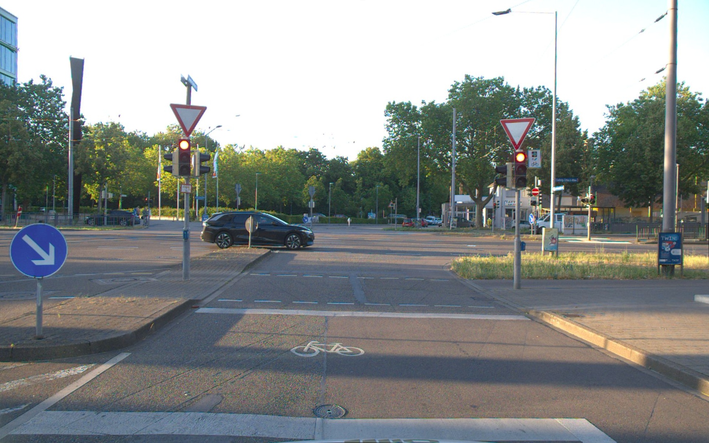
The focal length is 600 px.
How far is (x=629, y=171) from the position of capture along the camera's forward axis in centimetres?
6095

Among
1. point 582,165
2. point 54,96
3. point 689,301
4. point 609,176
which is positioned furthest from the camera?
point 609,176

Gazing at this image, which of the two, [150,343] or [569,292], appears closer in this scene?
[150,343]

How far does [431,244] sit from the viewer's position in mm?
31012

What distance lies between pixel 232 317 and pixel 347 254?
570 inches

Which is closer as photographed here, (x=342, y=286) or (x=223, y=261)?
(x=342, y=286)

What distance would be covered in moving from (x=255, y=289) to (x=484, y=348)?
21.5 ft

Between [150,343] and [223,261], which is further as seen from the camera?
[223,261]

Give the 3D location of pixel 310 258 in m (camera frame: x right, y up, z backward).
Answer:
(-1.80, -1.40, -21.61)

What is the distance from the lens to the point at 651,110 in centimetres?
6129

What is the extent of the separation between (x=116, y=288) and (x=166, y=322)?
464 cm

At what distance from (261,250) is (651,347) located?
17427mm

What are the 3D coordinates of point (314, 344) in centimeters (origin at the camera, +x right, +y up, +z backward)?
(-57, -152, -753)

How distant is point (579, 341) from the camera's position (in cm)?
796

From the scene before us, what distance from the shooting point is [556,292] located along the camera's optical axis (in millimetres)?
13356

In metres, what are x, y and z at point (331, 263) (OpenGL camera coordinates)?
(-0.94, -1.43, -19.49)

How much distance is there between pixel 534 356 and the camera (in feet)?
23.3

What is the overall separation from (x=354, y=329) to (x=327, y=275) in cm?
761

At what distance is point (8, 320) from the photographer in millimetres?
8791

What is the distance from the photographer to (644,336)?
7.73 m

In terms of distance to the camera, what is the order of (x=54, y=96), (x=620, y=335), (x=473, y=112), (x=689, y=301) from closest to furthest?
1. (x=620, y=335)
2. (x=689, y=301)
3. (x=473, y=112)
4. (x=54, y=96)

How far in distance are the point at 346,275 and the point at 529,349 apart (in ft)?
29.9

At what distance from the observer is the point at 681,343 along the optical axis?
7.31 m
